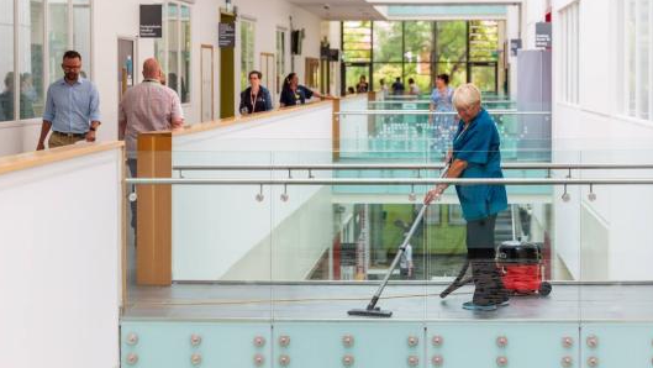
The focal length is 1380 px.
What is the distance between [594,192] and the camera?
9.19 metres

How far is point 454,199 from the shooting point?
9189 millimetres

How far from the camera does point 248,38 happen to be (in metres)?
32.4

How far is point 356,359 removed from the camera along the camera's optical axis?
925 centimetres

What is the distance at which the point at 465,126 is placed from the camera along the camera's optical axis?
30.7 feet

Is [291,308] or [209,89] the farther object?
[209,89]

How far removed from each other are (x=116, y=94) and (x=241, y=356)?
10.5 m

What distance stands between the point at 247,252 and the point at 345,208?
28.7 inches

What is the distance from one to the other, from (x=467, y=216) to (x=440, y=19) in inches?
1979

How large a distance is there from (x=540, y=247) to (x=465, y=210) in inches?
21.6

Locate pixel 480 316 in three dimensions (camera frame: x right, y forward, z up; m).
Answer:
(1.03, 9.19, -0.89)

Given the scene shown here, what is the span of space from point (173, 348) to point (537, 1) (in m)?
27.3

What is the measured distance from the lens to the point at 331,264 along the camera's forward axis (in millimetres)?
9199

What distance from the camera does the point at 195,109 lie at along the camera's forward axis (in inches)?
998

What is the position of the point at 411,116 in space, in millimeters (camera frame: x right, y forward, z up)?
(1429, 23117, 1129)

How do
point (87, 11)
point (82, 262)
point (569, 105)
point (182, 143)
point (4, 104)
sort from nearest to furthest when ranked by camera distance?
point (82, 262)
point (182, 143)
point (4, 104)
point (87, 11)
point (569, 105)

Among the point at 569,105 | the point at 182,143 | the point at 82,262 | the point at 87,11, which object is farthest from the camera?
the point at 569,105

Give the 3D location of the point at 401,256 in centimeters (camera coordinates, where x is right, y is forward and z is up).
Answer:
(50, 916, -48)

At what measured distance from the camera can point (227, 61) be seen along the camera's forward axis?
29.1 metres

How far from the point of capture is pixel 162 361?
9.31m

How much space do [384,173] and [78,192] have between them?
2484 mm

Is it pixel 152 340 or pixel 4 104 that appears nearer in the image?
pixel 152 340

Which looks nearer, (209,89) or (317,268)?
(317,268)
